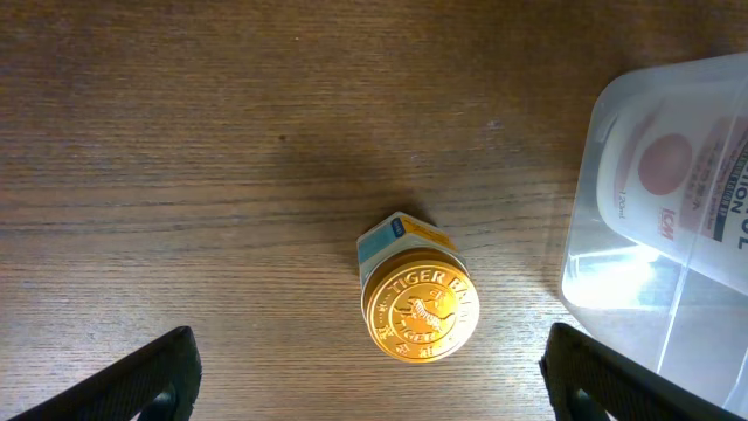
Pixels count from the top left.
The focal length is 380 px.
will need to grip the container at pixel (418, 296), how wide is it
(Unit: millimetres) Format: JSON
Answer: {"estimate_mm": 36}
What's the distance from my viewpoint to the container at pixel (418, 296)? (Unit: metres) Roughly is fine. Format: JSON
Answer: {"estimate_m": 0.12}
